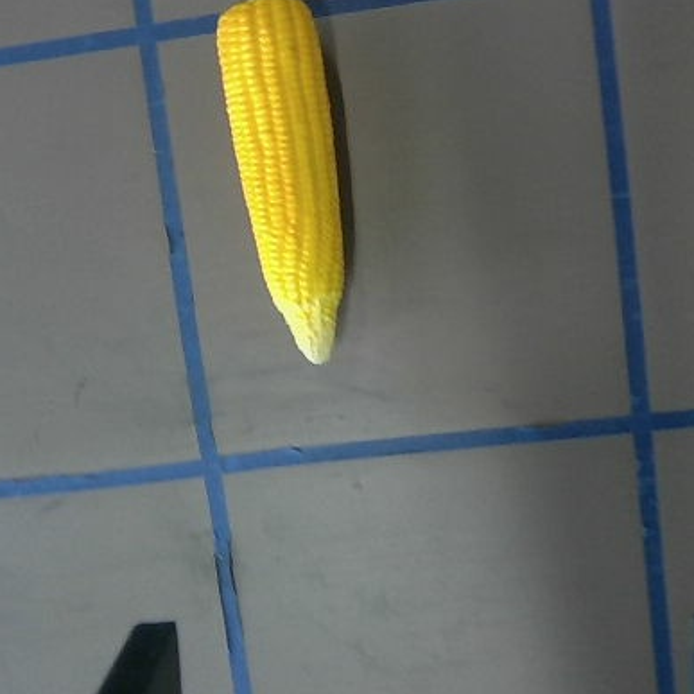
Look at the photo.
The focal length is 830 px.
> Left or right: where is the corn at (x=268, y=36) relative to the jaws?
a: right b: left
b
> Does the hand have to go higher or lower in its camera image to point at the corn?
a: up b: down
a
> how far do I still have to push forward to be even with the corn
a: 0.26 m b: 0.51 m
a
